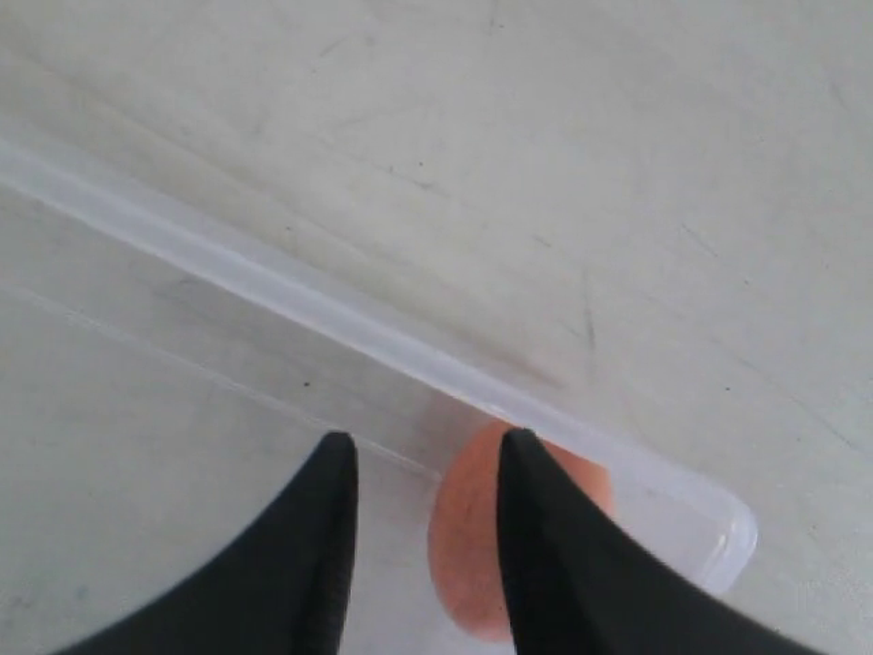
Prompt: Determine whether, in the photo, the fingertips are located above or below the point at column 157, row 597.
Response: Above.

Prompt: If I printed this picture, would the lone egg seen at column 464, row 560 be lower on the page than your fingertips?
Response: Yes.

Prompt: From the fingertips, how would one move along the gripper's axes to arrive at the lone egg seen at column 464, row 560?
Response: Right: 0.8 centimeters, down: 4.2 centimeters, forward: 2.6 centimeters.

